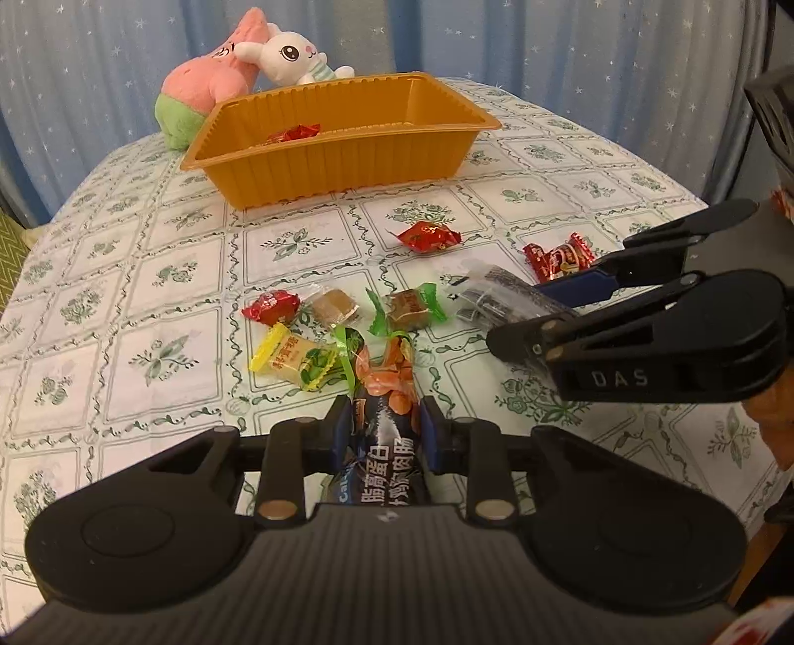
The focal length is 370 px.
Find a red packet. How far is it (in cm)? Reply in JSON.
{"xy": [426, 236], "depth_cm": 23.8}
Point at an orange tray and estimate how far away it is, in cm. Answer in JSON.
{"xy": [365, 146], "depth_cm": 27.5}
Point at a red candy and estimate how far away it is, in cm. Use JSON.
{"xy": [571, 256], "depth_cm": 22.5}
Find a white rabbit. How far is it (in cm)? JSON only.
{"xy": [288, 59], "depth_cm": 42.4}
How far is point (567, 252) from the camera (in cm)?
22.6
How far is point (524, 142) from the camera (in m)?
0.40
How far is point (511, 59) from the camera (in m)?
0.72
